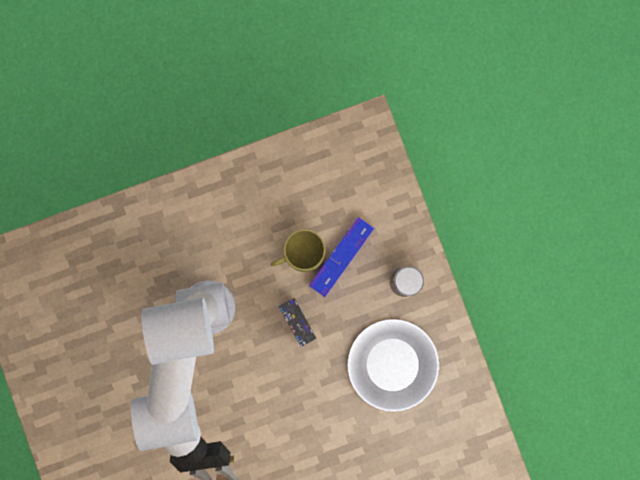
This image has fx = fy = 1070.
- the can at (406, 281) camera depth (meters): 2.33
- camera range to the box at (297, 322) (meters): 2.27
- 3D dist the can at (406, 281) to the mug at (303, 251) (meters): 0.26
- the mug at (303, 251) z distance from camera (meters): 2.45
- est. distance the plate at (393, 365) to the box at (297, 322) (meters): 0.29
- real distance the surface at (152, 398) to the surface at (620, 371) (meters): 2.00
